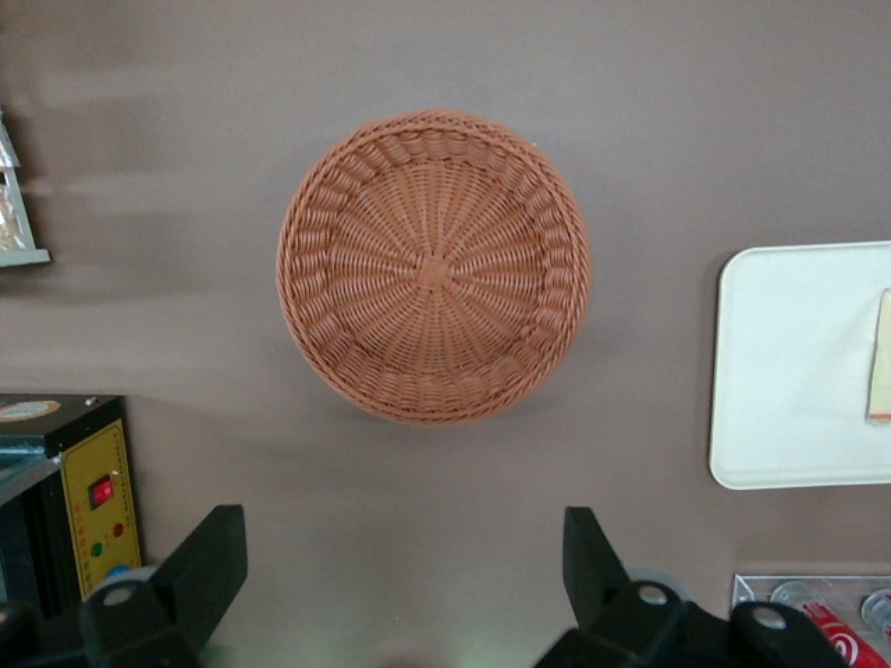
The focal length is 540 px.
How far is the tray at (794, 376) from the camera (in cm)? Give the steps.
True size ≈ 26.5 cm
Opposite edges: (799, 247), (799, 486)
Apparent size = 486 - 247 = 239 px
Depth = focal length · true size / apparent size = 540 · 26.5 / 239 = 59.9 cm
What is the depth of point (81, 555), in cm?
51.5
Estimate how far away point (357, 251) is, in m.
0.542
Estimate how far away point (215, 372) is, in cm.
58.3
